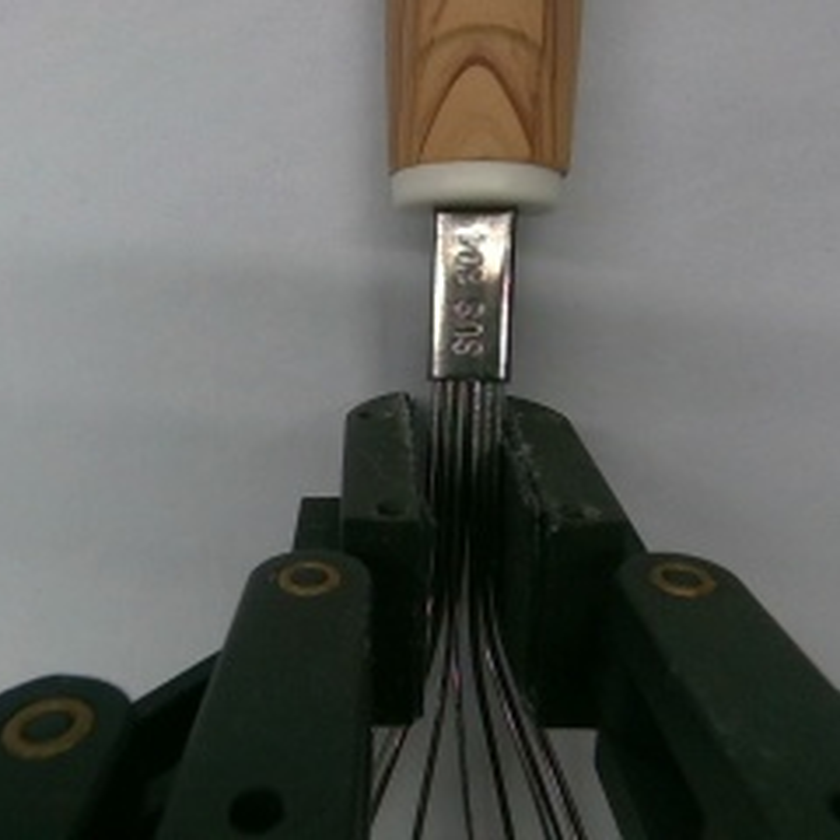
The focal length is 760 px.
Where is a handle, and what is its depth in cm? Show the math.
Pixel: (481, 54)
Opposite edges: (390, 103), (572, 103)
Size in the image = 572 - 390 = 182 px
Actual size ≈ 1.8 cm
Depth = focal length × actual size / size in the image = 760 × 1.8 / 182 = 7.5 cm
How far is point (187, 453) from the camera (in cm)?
11.0
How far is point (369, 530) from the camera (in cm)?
7.3
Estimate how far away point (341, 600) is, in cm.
6.7
